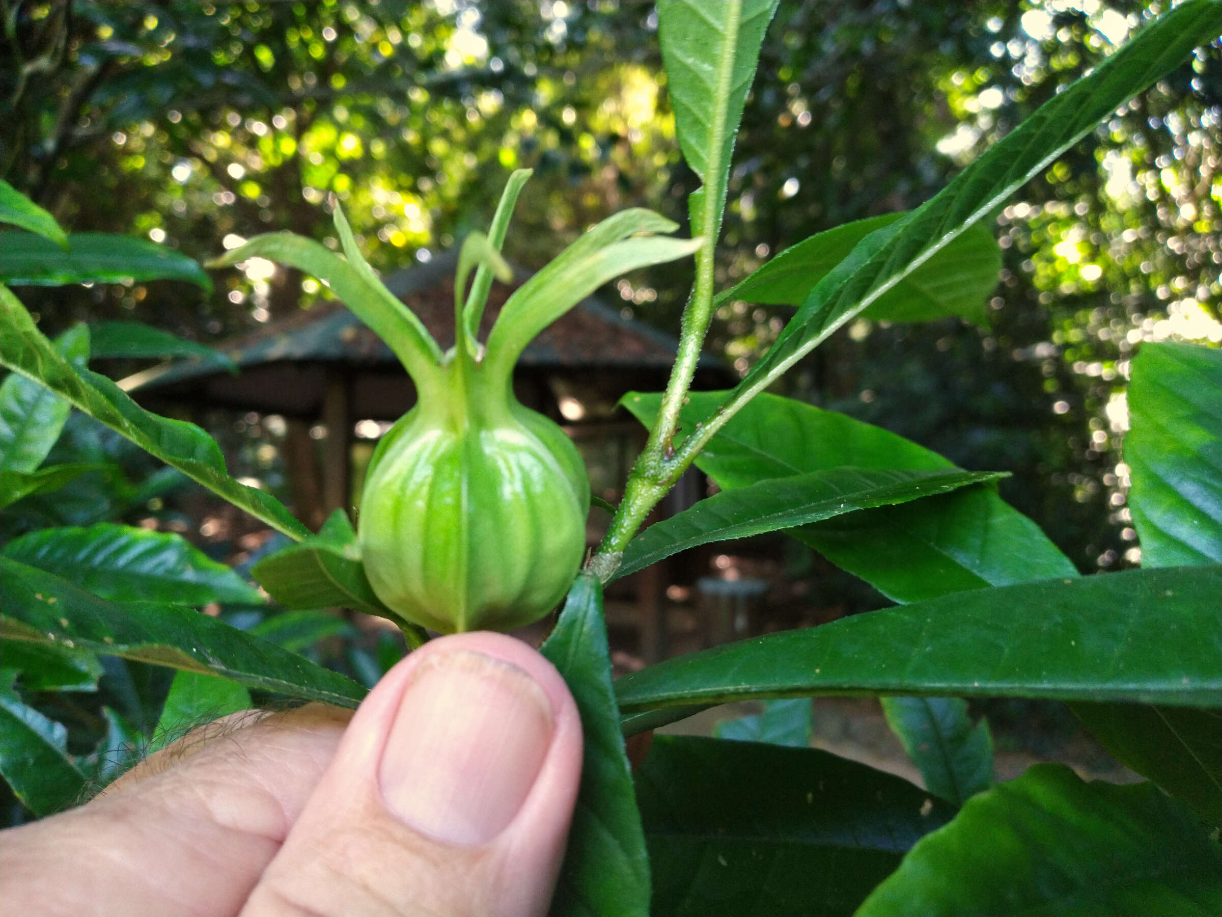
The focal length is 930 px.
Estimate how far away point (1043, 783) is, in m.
0.084
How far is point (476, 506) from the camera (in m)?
0.070
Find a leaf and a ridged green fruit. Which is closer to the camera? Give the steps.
Leaf: pixel (875, 535), depth: about 11.3 cm
Ridged green fruit: pixel (474, 511), depth: about 7.0 cm
Depths: 7.0 < 11.3
Answer: ridged green fruit
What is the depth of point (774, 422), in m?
0.126
